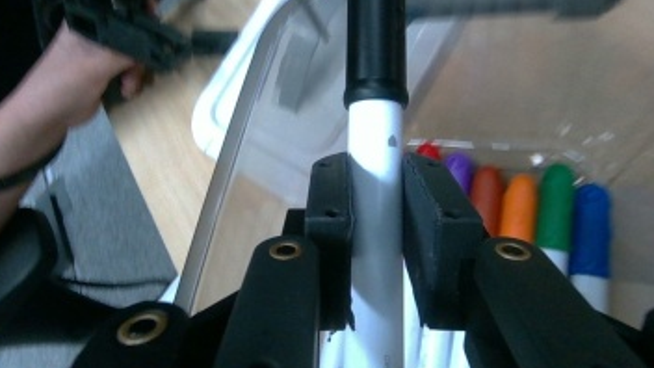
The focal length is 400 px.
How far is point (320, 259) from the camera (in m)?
0.079
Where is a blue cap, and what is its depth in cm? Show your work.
Pixel: (591, 227)
Opposite edges: (588, 274), (595, 184)
Apparent span = √((595 - 588)² + (274 - 184)²) = 90 px
Physical span ≈ 4.6 cm
Depth = focal length × physical span / apparent span = 400 × 4.6 / 90 = 20.4 cm
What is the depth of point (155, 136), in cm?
36.3
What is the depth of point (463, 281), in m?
0.076
